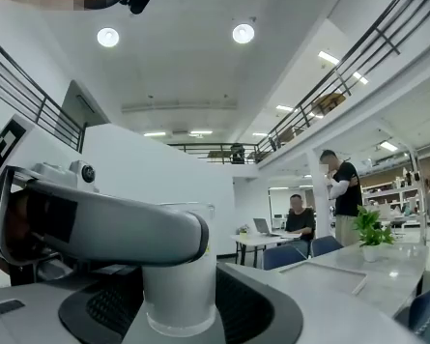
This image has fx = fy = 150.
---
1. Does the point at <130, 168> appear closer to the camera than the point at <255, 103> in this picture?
Yes.
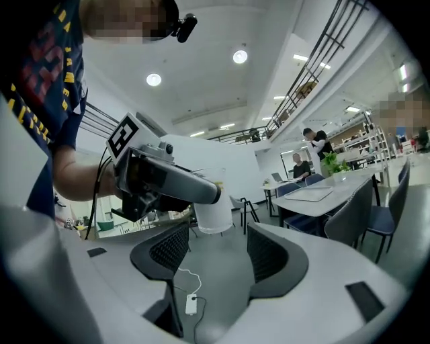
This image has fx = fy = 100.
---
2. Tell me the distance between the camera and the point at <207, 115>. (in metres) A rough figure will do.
6.3 m.
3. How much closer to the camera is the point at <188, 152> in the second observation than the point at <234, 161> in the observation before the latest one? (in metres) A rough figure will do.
2.2 m.
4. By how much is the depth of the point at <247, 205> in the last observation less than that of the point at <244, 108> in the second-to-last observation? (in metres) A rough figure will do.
4.6 m.
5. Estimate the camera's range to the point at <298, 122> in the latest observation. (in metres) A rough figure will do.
2.7 m.
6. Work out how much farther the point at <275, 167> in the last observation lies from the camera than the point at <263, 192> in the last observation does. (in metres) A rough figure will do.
2.4 m.
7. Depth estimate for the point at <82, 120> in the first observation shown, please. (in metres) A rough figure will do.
4.3 m.
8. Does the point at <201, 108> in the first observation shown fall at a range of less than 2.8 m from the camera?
No.
